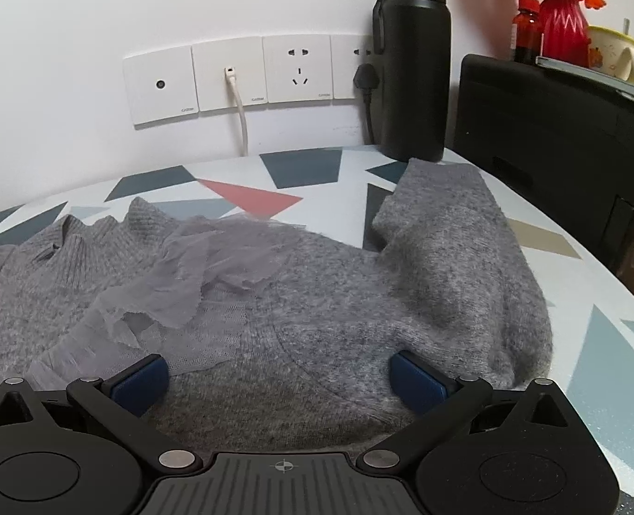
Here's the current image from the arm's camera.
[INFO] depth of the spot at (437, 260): 0.16 meters
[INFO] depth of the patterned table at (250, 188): 0.34 meters
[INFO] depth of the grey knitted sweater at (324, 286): 0.19 meters
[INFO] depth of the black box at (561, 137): 0.28 meters
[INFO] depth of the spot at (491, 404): 0.08 meters
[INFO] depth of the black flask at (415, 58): 0.33 meters
